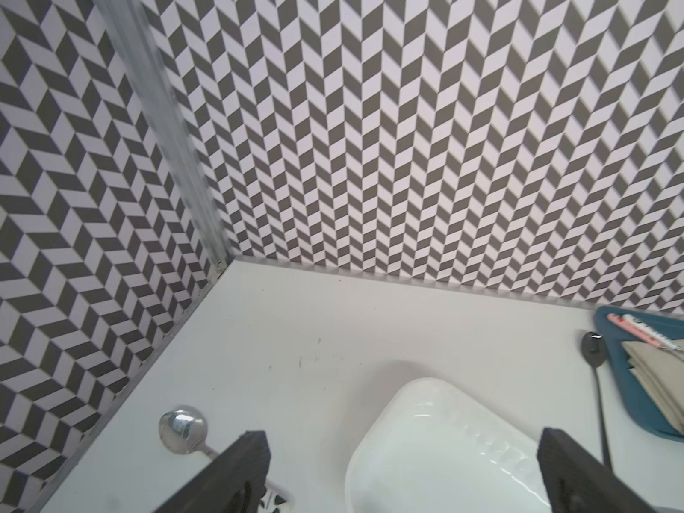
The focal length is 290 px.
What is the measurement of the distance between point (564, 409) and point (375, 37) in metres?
0.519

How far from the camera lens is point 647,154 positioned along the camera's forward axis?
1.117 ft

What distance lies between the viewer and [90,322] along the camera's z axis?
1.341ft

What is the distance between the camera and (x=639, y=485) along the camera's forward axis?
0.277 meters

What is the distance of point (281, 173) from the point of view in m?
0.490

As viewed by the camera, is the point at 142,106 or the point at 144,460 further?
the point at 142,106

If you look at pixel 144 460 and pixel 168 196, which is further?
pixel 168 196

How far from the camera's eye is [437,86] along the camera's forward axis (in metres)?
0.363

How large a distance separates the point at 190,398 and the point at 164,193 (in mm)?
287

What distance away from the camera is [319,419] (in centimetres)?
36.6

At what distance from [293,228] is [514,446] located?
455 millimetres

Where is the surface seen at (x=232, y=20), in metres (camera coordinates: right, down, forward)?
(-0.128, -0.267, 0.384)

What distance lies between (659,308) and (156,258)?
2.936 ft

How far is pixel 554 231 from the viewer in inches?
17.07

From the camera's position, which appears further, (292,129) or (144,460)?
(292,129)

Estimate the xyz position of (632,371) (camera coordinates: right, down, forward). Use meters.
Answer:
(0.450, 0.166, 0.372)

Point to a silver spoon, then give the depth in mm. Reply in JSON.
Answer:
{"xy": [183, 426], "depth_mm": 360}

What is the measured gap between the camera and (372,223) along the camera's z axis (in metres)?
0.503
